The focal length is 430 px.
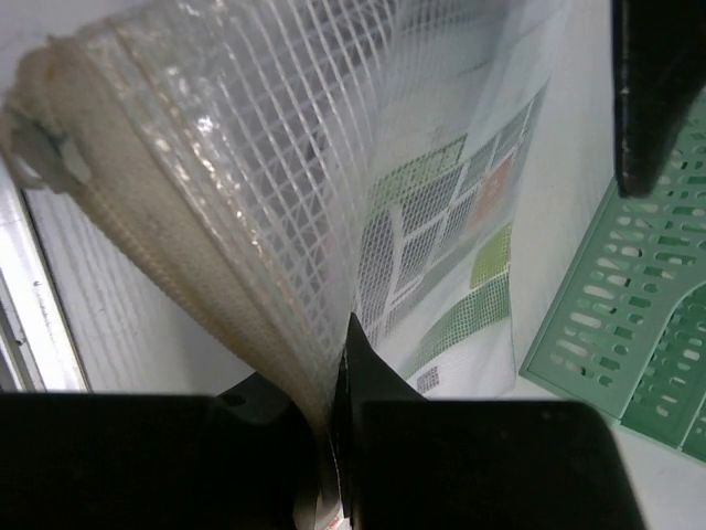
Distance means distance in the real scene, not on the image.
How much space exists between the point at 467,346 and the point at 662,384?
166 mm

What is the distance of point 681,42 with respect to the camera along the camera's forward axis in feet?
0.21

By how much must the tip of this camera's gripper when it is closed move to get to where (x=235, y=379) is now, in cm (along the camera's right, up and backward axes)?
(-6.7, -5.0, -11.8)

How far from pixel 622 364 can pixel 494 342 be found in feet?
0.29

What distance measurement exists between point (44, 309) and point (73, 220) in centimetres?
5.2

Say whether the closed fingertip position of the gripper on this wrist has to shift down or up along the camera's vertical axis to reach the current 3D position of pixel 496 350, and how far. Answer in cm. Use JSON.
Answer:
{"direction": "down", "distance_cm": 4.6}

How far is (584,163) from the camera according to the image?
34.7 cm

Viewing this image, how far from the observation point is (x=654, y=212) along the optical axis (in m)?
0.32

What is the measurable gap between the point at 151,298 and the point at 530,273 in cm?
27.6

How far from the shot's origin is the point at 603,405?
0.29 m

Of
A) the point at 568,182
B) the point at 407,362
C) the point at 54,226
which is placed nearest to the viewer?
the point at 54,226

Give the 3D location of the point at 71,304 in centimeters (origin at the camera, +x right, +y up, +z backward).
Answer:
(-15.0, -1.7, -22.8)

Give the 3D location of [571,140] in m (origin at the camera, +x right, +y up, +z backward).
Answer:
(0.172, 0.103, -0.337)

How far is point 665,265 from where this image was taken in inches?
11.73

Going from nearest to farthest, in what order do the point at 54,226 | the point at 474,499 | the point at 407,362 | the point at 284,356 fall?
the point at 474,499, the point at 284,356, the point at 54,226, the point at 407,362

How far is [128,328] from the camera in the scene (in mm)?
240

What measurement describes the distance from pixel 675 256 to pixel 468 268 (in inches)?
5.63

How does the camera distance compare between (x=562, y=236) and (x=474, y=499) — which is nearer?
(x=474, y=499)

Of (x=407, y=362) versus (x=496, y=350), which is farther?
(x=496, y=350)

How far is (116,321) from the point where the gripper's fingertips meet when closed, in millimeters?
152

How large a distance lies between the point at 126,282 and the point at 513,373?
0.973 feet

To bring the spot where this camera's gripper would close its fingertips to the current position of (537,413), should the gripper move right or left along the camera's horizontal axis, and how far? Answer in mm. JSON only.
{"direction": "right", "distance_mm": 21}

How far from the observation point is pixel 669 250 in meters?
0.30

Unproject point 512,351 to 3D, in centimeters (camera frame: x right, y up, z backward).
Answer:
(13.1, -6.6, -35.4)

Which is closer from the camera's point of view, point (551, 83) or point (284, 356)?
point (284, 356)

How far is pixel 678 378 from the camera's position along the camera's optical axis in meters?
0.33

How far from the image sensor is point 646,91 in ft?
0.24
